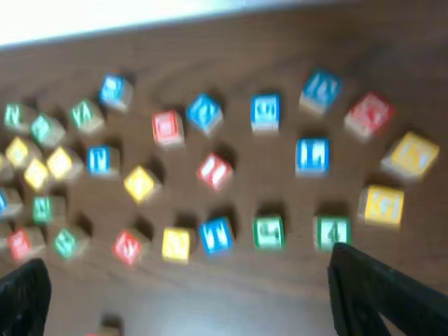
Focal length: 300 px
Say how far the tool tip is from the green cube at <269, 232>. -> 24.1 centimetres
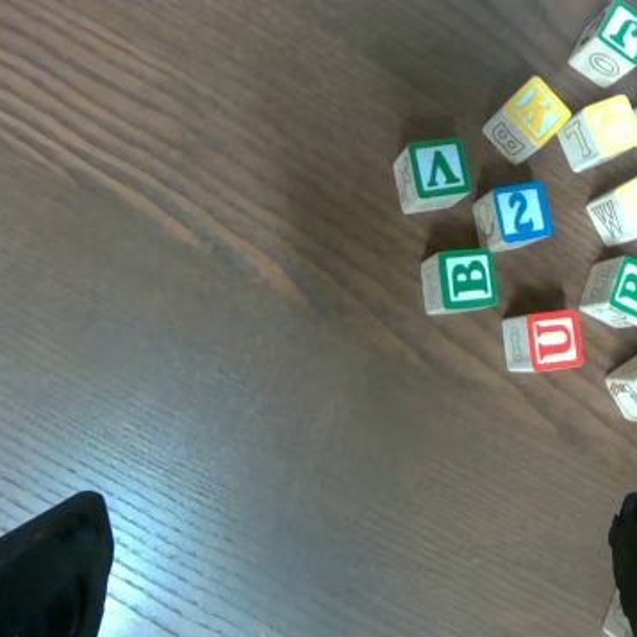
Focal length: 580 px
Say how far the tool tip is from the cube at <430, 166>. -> 23.6 centimetres
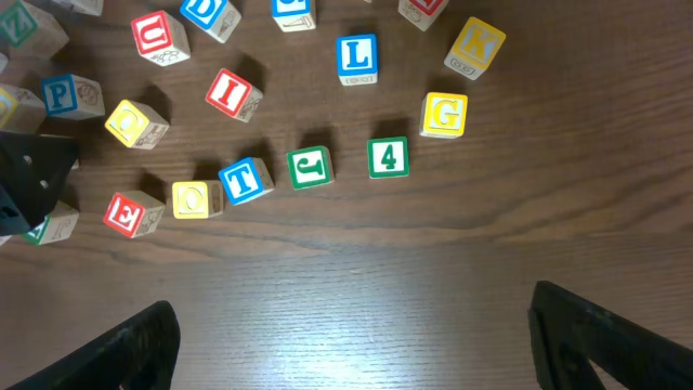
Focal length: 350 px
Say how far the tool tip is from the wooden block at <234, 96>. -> 23.1 centimetres
